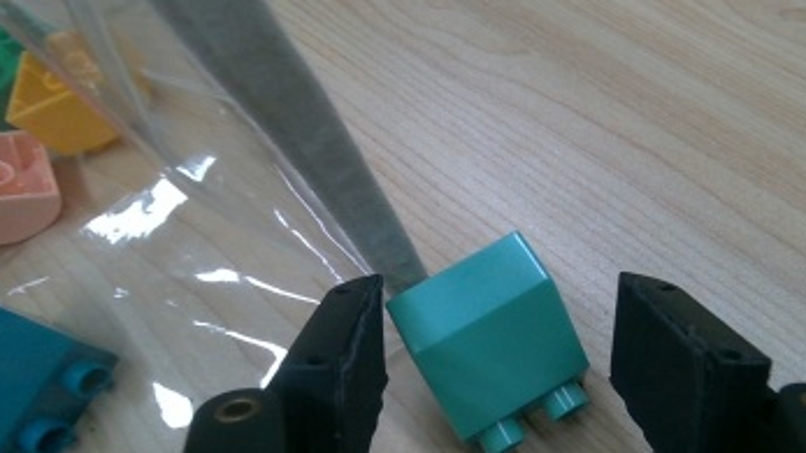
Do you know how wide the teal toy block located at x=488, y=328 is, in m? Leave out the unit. 0.031
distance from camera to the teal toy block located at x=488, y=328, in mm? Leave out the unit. 98
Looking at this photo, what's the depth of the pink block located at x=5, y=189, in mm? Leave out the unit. 151
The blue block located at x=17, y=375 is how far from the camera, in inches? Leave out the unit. 4.7
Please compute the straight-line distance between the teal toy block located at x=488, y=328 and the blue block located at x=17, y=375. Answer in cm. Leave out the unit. 11.4
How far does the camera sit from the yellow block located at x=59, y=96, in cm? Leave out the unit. 15.5
